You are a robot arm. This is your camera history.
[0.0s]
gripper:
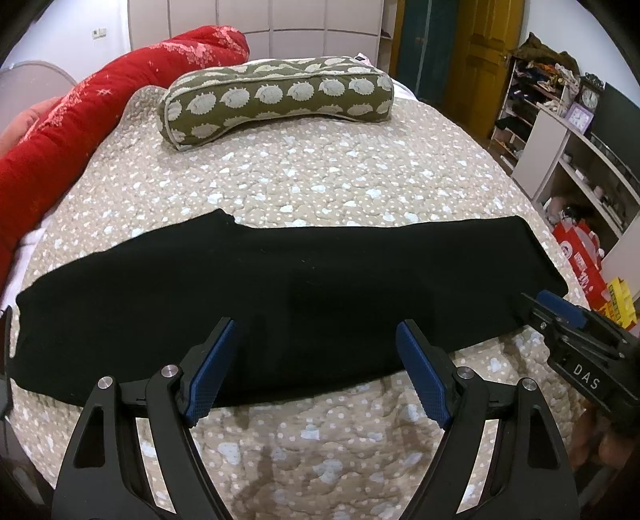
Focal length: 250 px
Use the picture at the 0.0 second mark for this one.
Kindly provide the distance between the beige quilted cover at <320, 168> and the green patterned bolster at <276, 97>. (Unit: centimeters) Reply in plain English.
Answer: The beige quilted cover at <320, 168> and the green patterned bolster at <276, 97> are 15.3 centimetres apart.
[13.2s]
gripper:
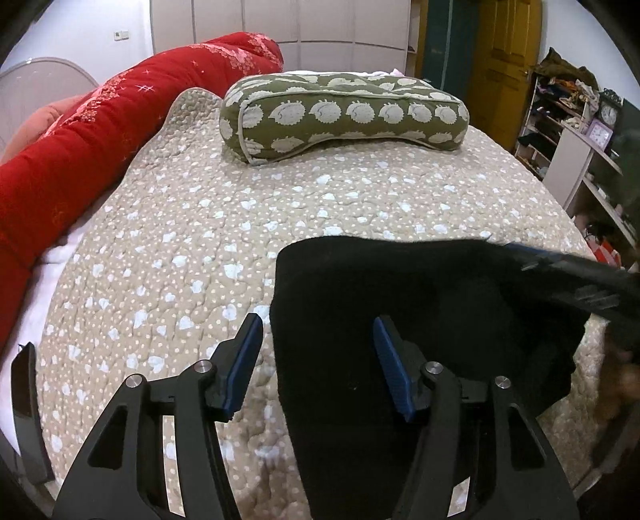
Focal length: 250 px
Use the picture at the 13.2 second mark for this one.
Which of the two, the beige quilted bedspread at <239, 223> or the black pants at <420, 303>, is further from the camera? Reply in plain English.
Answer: Measured from the camera, the farther of the beige quilted bedspread at <239, 223> and the black pants at <420, 303> is the beige quilted bedspread.
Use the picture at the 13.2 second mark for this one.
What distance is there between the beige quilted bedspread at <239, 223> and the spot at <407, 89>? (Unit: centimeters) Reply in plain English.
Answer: The distance separating the beige quilted bedspread at <239, 223> and the spot at <407, 89> is roughly 35.4 centimetres.
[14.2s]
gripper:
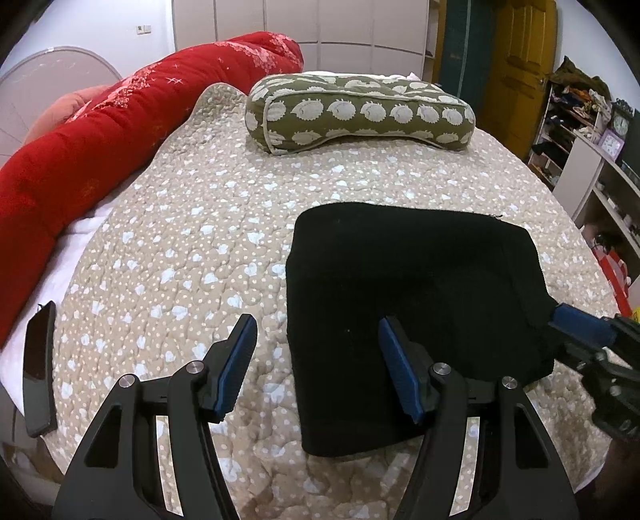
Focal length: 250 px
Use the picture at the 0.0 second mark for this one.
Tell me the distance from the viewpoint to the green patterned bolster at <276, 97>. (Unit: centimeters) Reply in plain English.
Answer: From the lens, the green patterned bolster at <276, 97> is about 30.5 centimetres away.
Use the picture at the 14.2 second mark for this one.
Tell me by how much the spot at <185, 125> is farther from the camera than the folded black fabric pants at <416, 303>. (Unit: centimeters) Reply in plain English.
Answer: From the camera, the spot at <185, 125> is more distant than the folded black fabric pants at <416, 303> by 25.9 centimetres.
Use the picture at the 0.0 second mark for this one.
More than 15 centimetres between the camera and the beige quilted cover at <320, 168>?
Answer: yes
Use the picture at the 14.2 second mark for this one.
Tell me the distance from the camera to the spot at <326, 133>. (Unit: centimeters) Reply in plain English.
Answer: The distance from the camera to the spot at <326, 133> is 33.3 centimetres.
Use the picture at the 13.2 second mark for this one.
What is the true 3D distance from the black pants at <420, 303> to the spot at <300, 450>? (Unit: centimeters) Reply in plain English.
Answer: As the crow flies, the black pants at <420, 303> to the spot at <300, 450> is 10.7 centimetres.
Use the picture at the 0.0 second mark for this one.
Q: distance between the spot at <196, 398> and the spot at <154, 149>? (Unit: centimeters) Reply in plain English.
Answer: The Euclidean distance from the spot at <196, 398> to the spot at <154, 149> measures 45.0 centimetres.
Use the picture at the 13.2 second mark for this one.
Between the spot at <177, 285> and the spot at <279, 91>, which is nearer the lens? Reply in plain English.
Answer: Of the spot at <279, 91> and the spot at <177, 285>, the one in front from the camera's view is the spot at <177, 285>.
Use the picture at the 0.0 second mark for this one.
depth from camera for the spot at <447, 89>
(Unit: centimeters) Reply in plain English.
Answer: Seen from the camera, the spot at <447, 89> lies at a depth of 226.6 centimetres.
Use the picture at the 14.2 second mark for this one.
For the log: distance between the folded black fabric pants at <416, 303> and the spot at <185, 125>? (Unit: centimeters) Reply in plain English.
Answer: From the folded black fabric pants at <416, 303> to the spot at <185, 125> it is 51.5 centimetres.
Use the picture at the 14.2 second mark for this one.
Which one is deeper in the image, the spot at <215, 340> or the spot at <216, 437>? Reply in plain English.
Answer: Of the spot at <216, 437> and the spot at <215, 340>, the one with the larger depth is the spot at <215, 340>.
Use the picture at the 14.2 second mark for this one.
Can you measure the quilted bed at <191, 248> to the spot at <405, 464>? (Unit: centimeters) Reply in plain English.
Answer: The quilted bed at <191, 248> and the spot at <405, 464> are 25.0 centimetres apart.
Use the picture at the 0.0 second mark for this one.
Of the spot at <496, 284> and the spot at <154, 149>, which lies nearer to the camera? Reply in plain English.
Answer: Between the spot at <496, 284> and the spot at <154, 149>, the one closer to the camera is the spot at <496, 284>.
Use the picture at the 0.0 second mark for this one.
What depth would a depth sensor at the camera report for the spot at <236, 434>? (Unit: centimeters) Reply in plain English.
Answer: The photo places the spot at <236, 434> at a depth of 11.5 centimetres.
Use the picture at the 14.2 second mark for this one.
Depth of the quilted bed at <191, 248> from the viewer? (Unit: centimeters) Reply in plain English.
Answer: The camera is separated from the quilted bed at <191, 248> by 22.0 centimetres.
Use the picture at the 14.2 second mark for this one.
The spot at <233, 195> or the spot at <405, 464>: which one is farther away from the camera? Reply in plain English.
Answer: Given the spot at <233, 195> and the spot at <405, 464>, the farther one from the lens is the spot at <233, 195>.
